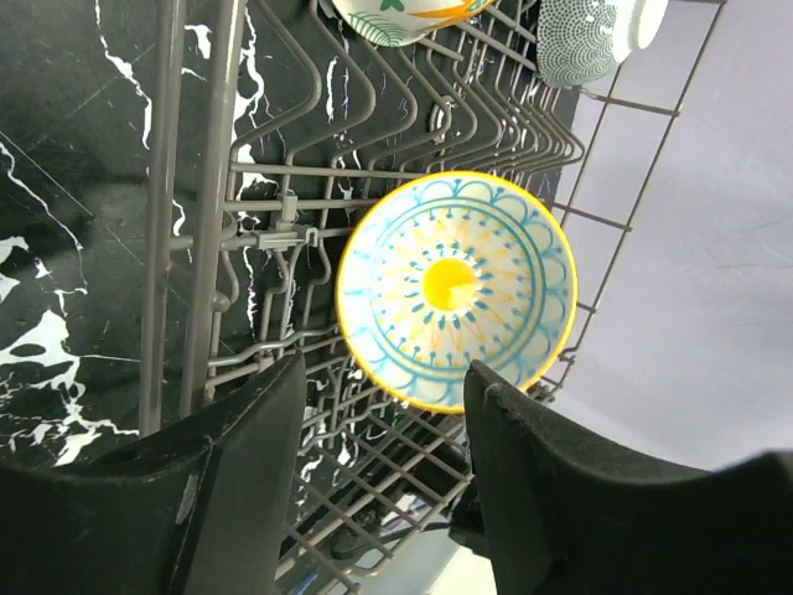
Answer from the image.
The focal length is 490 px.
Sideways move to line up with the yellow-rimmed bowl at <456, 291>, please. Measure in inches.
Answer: 1.6 inches to the right
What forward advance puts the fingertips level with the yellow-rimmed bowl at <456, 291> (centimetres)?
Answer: 10.2 centimetres
